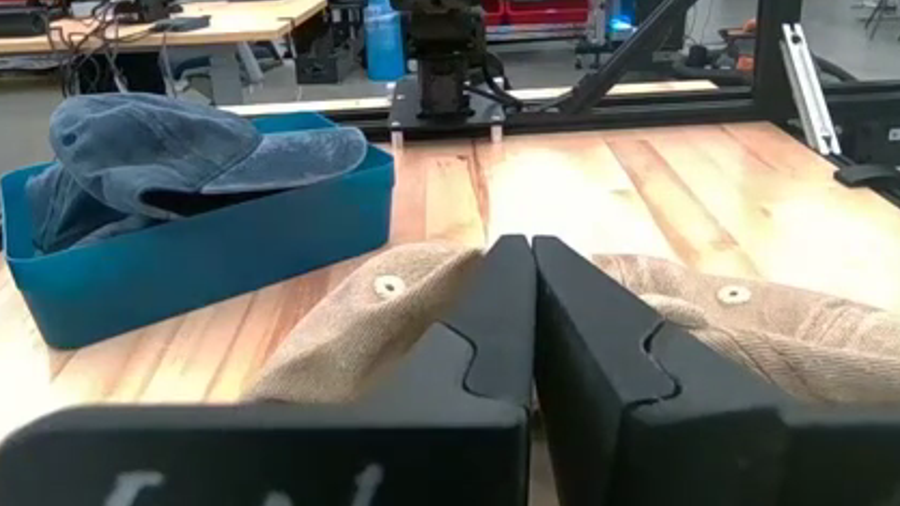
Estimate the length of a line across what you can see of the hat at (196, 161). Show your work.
Actual span ≈ 16.9 cm
Edges: (52, 141), (323, 180)
Apparent span = sqrt((323 - 52)^2 + (180 - 141)^2) = 274 px
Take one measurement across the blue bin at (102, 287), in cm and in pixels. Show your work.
Actual span ≈ 24.6 cm
Edges: (6, 259), (387, 239)
Apparent span = sqrt((387 - 6)^2 + (259 - 239)^2) = 382 px
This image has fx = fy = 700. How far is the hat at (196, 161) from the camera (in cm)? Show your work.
Depth = focal length * actual span / apparent span = 700 * 16.9 / 274 = 43.2 cm
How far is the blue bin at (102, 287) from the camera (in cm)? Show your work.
Depth = focal length * actual span / apparent span = 700 * 24.6 / 382 = 45.1 cm
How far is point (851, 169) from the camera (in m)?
0.626
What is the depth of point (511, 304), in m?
0.079
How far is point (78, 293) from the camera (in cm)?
41.4
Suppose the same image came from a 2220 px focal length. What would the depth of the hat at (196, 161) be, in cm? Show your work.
Depth = focal length * actual span / apparent span = 2220 * 16.9 / 274 = 136.9 cm
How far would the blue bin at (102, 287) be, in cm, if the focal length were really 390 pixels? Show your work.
Depth = focal length * actual span / apparent span = 390 * 24.6 / 382 = 25.1 cm
